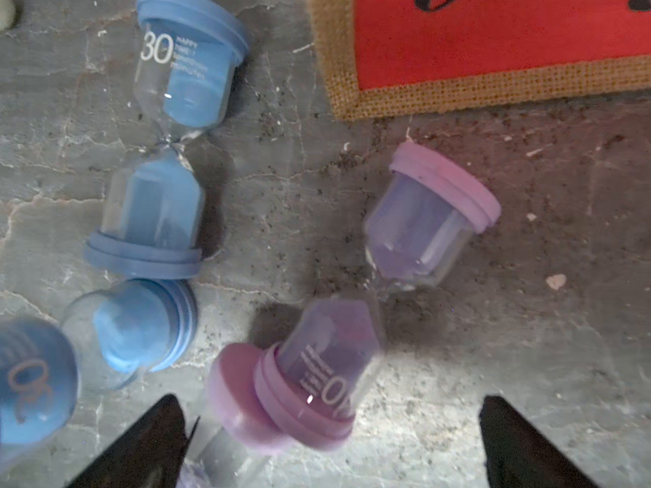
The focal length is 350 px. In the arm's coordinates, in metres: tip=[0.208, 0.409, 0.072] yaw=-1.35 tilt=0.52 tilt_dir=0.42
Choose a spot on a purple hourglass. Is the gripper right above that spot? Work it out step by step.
Purple hourglass: at (373, 299)
Going straight down, the gripper lands at: (351, 367)
Error right in the image: about 0.007 m
Error up in the image: about 0.017 m
Image right, in the arm's axes = (cos(yaw), sin(yaw)) = (cos(-1.35), sin(-1.35)) = (0.219, -0.976)
Image up, in the arm's axes = (-sin(yaw), cos(yaw)) = (0.976, 0.219)
Move = error right * image right + error up * image up = 0.007 * (0.219, -0.976) + 0.017 * (0.976, 0.219) = (0.018, -0.003) m
Goal = tip + move = (0.208, 0.409) + (0.018, -0.003) = (0.226, 0.406) m
Distance to move = sqrt(0.018^2 + (-0.003)^2) = 0.018 m
Lined up (within 0.02 m)? 0.018 < 0.02, so yes
